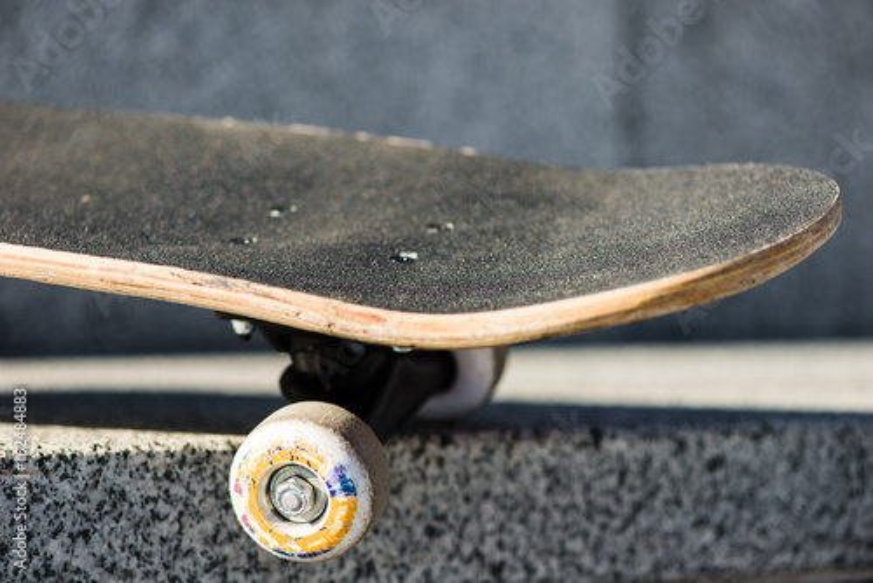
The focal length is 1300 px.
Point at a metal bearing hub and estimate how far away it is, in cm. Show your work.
Pixel: (297, 494)
Edges: (276, 472), (318, 517)
Apparent size = √((318 − 276)² + (517 − 472)²) = 62 px
True size ≈ 2.1 cm
Depth = focal length × true size / apparent size = 1300 × 2.1 / 62 = 44.0 cm
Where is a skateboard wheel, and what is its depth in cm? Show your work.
Pixel: (309, 482)
Edges: (252, 536), (367, 426)
Apparent size = √((367 − 252)² + (536 − 426)²) = 159 px
True size ≈ 5.5 cm
Depth = focal length × true size / apparent size = 1300 × 5.5 / 159 = 45.0 cm
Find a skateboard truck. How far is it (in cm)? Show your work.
Pixel: (341, 435)
Edges: (243, 526), (501, 351)
Apparent size = √((501 − 243)² + (526 − 351)²) = 312 px
True size ≈ 10.8 cm
Depth = focal length × true size / apparent size = 1300 × 10.8 / 312 = 45.0 cm
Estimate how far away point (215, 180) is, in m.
0.595
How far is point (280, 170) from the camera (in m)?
0.613
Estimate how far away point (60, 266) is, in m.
0.490
